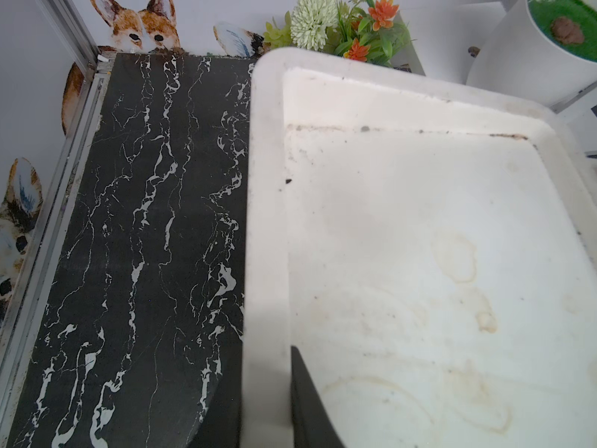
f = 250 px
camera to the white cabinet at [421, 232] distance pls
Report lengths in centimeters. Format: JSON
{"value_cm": 13.3}

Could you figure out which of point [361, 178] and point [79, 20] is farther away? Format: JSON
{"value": "point [79, 20]"}

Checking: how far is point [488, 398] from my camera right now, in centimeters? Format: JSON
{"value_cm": 11.6}

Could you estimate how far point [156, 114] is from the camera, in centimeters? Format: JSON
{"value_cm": 40.7}

